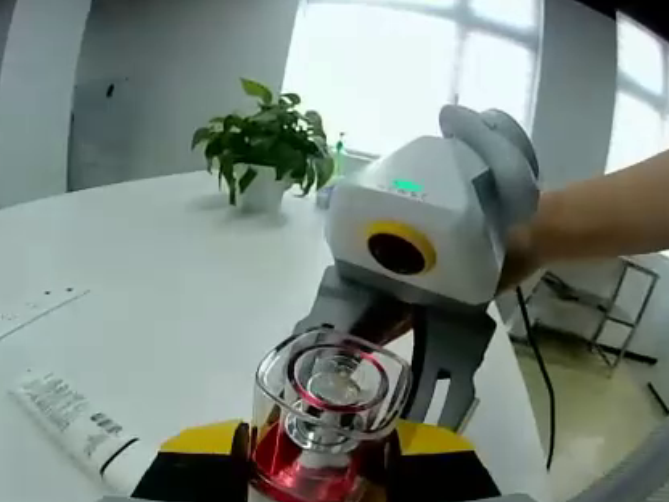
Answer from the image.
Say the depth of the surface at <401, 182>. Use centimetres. 11.6 centimetres
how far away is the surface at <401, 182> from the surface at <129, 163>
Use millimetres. 3350 millimetres
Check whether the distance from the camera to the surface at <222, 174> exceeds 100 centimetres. no
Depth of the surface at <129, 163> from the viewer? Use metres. 2.725 metres
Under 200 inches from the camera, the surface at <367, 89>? yes
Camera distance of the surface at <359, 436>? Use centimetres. 8.3 centimetres
